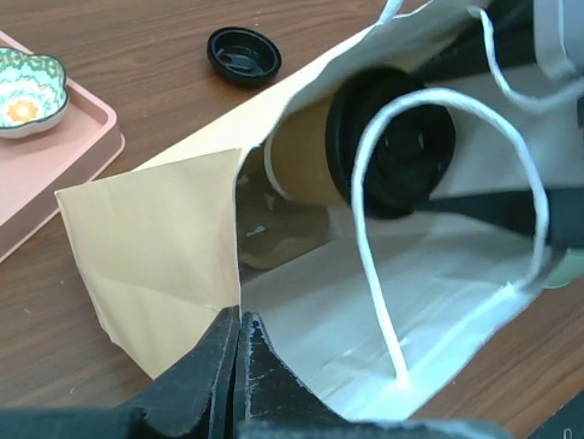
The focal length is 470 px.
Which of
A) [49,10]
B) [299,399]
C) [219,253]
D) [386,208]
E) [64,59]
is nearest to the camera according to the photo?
[299,399]

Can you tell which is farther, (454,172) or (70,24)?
(70,24)

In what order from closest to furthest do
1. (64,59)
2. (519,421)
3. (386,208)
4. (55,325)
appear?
(386,208) < (55,325) < (519,421) < (64,59)

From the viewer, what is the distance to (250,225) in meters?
0.375

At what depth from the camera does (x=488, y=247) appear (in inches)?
9.45

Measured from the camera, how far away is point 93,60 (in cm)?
52.9

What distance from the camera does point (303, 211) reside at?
37.9 cm

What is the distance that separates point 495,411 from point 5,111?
53.4cm

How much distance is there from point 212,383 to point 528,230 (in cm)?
15.5

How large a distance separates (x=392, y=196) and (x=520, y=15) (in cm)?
10.2

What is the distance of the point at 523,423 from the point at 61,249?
441mm

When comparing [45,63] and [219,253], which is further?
[45,63]

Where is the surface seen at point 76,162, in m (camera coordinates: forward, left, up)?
(0.416, 0.196, 0.051)

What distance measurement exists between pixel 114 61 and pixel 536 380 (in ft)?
1.824

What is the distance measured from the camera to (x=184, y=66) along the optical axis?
55.6 centimetres

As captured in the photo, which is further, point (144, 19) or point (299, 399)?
point (144, 19)

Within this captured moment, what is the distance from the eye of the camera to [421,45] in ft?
0.793

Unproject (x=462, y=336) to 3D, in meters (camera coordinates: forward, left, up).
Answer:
(0.197, -0.071, -0.049)

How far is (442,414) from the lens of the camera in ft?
1.330

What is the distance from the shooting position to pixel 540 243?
0.573 ft

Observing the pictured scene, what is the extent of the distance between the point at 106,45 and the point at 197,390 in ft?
1.829

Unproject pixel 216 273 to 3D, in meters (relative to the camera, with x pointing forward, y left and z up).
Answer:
(0.157, 0.026, -0.018)

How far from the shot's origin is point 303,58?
61.3cm
